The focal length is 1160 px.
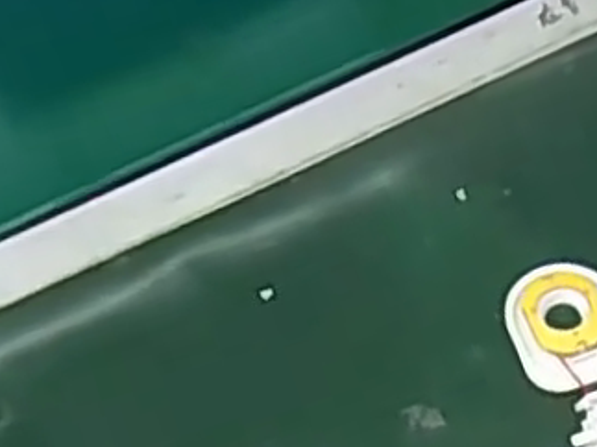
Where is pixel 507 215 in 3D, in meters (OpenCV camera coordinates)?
(0.094, -0.004, 0.517)

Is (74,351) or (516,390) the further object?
(74,351)

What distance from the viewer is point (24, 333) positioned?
1.683ft

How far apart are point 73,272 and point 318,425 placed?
0.446 ft

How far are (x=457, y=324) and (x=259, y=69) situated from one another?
0.350 metres

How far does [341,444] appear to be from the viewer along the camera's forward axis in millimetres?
463

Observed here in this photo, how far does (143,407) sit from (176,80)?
34.4 centimetres

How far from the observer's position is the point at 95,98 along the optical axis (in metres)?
0.774

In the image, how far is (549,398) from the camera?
17.80 inches

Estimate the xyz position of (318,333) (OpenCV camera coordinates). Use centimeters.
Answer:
(0.9, 4.7, 49.7)

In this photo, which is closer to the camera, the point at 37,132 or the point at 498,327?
the point at 498,327

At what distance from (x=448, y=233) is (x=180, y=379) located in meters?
0.131

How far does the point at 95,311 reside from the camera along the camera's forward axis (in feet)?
1.693

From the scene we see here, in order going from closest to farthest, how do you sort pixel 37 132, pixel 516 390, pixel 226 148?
pixel 516 390 < pixel 226 148 < pixel 37 132

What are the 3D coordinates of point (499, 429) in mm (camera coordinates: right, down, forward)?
(79, 81, 451)

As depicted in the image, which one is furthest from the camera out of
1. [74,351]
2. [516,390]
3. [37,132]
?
[37,132]

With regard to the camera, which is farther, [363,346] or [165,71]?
[165,71]

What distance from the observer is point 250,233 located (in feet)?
1.743

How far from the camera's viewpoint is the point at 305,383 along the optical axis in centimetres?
48.2

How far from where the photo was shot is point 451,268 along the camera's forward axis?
50.1cm

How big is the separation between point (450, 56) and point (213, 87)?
9.82 inches

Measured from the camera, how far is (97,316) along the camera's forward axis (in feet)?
1.688

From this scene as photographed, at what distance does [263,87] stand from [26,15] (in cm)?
15.4
